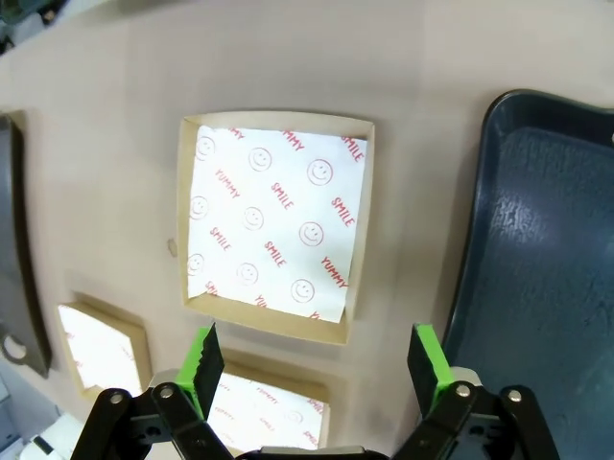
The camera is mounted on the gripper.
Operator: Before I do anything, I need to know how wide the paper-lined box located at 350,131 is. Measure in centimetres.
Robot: Roughly 13.6cm.
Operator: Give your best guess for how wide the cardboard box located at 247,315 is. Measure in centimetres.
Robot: 13.6cm wide.
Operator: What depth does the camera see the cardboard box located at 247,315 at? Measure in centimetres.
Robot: Depth: 25.5cm.
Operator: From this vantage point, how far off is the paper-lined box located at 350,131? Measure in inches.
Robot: About 8.7in from the camera.
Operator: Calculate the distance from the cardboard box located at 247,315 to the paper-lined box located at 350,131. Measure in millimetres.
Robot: They're about 152mm apart.
